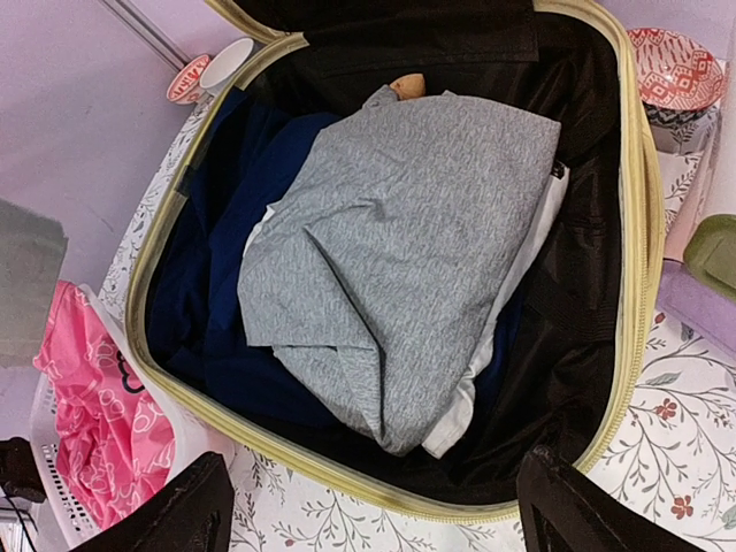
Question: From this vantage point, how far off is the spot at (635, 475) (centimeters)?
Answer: 20.8

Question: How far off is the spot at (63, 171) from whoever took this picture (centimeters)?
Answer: 54.4

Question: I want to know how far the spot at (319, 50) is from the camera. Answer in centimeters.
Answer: 39.3

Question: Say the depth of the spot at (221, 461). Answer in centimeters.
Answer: 9.0

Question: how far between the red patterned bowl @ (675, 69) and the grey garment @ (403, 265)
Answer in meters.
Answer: 0.346

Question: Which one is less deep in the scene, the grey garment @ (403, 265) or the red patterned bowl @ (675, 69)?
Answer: grey garment

